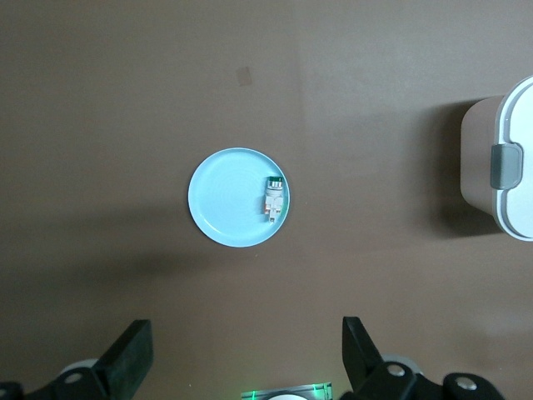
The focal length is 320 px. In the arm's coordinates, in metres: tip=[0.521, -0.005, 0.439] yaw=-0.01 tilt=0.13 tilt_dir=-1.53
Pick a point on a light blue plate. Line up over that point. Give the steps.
Light blue plate: at (228, 182)
Going straight down, the gripper lands at: (261, 185)
Error right in the image ~ -0.060 m
Error up in the image ~ 0.005 m
Image right, in the arm's axes = (cos(yaw), sin(yaw)) = (cos(-0.01), sin(-0.01)) = (1.000, -0.010)
Image up, in the arm's axes = (-sin(yaw), cos(yaw)) = (0.010, 1.000)
Move = error right * image right + error up * image up = -0.060 * (1.000, -0.010) + 0.005 * (0.010, 1.000) = (-0.060, 0.006) m
Goal = tip + move = (0.521, -0.005) + (-0.060, 0.006) = (0.461, 0.001) m
Distance to move = sqrt((-0.060)**2 + 0.006**2) = 0.060 m
Lined up before the move (within 0.02 m)? 0.060 >= 0.02, so no
